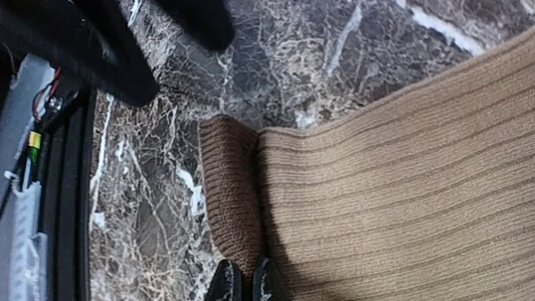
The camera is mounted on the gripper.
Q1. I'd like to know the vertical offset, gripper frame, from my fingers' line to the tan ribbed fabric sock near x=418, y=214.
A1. Just 2.6 cm up.

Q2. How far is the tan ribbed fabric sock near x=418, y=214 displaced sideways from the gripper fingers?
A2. 4.5 cm right, roughly.

